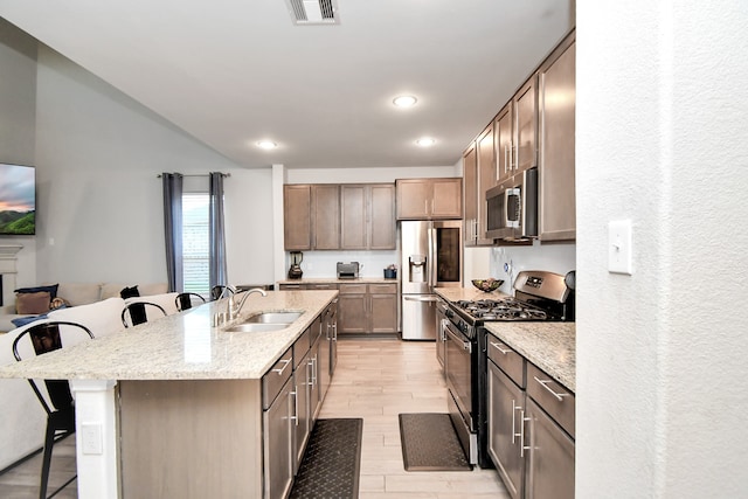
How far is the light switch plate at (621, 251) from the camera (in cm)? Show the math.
Opposite edges: (620, 220), (620, 274)
Physical size ≈ 12.4 cm
Size in the image = 274 - 220 = 54 px
Focal length ≈ 340 px
Depth = focal length · physical size / size in the image = 340 · 12.4 / 54 = 78.1 cm
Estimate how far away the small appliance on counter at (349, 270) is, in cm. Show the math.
Opposite edges: (336, 270), (359, 270)
Physical size ≈ 37.1 cm
Size in the image = 359 - 336 = 23 px
Depth = focal length · physical size / size in the image = 340 · 37.1 / 23 = 548.4 cm
